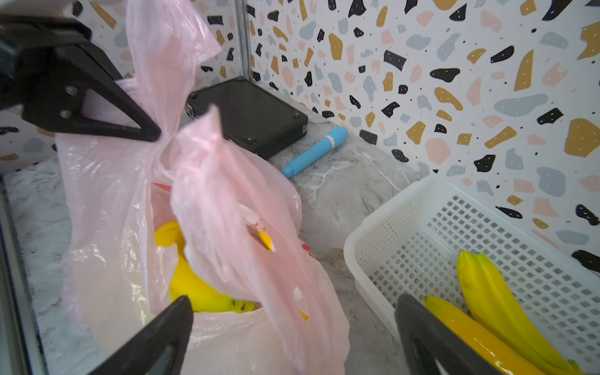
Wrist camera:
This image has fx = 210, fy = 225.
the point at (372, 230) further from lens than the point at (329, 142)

no

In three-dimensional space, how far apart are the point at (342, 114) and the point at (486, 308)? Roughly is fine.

51 cm

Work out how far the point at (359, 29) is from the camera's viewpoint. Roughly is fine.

49 cm

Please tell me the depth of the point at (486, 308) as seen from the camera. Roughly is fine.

30 cm

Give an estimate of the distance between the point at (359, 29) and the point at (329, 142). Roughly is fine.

25 cm

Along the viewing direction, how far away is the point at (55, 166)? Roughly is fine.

47 cm

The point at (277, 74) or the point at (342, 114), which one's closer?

the point at (342, 114)

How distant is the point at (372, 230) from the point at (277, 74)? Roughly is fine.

63 cm

